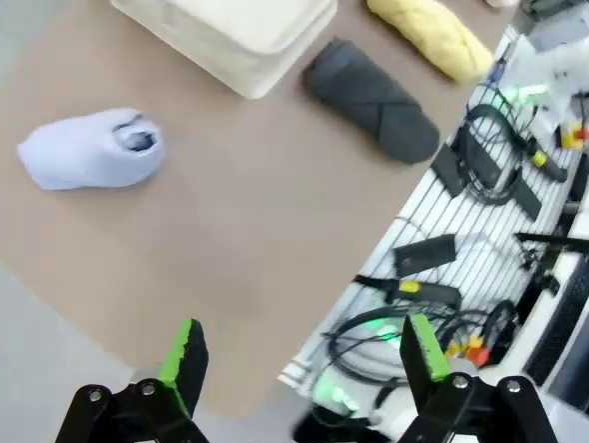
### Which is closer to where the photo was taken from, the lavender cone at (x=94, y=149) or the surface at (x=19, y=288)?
The lavender cone at (x=94, y=149)

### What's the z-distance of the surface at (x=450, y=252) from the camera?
715 millimeters

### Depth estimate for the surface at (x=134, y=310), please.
444 millimeters

